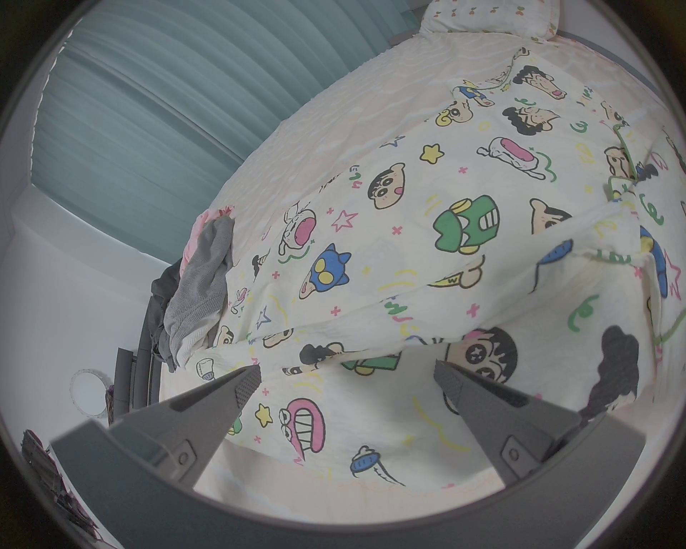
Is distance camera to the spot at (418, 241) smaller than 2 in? No
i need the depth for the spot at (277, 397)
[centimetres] 13.6 cm
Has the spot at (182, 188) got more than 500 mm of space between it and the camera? Yes
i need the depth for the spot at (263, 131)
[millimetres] 1018 mm
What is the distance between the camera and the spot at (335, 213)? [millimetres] 182 mm
